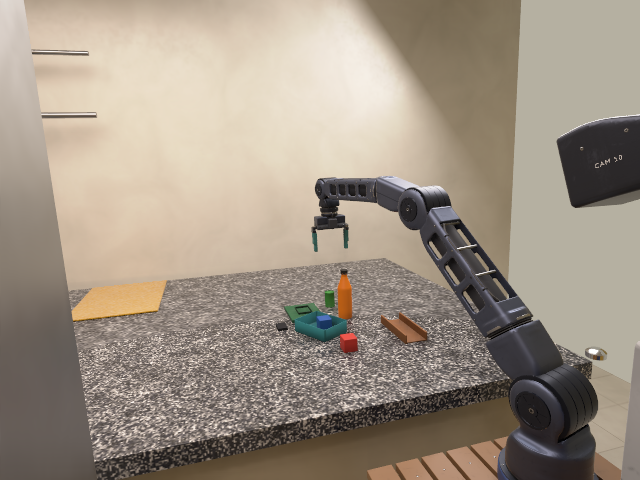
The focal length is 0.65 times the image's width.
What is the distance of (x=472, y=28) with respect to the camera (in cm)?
280.1

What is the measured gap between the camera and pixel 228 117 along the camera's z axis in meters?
2.481

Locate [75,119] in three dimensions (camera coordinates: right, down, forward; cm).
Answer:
(-132.5, -65.3, 227.2)

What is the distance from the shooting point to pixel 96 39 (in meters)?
2.236

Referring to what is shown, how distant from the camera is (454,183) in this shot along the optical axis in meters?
2.960

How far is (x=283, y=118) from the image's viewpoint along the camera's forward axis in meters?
2.567

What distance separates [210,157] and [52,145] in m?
0.826

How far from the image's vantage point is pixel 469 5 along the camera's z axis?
2768 millimetres

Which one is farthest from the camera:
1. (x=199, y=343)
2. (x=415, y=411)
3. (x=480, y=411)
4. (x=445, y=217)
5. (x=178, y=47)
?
(x=178, y=47)

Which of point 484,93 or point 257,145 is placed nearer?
point 257,145

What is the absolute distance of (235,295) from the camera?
84.81 inches

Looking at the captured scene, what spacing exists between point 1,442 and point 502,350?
944 millimetres

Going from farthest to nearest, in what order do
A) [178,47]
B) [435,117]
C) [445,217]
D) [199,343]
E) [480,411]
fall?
[435,117] > [178,47] > [199,343] > [480,411] > [445,217]

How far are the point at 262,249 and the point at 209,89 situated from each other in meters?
1.001

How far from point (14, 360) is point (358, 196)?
1.213m

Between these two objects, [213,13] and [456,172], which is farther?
[456,172]

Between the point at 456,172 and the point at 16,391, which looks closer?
the point at 16,391

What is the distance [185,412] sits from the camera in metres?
1.144

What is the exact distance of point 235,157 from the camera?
2530mm

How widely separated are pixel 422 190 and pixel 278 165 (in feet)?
5.354

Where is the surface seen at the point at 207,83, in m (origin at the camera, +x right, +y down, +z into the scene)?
(-0.649, -0.903, 2.419)

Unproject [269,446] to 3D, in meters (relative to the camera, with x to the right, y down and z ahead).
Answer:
(-0.130, 0.531, 1.079)

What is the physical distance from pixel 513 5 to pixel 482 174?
3.763 feet
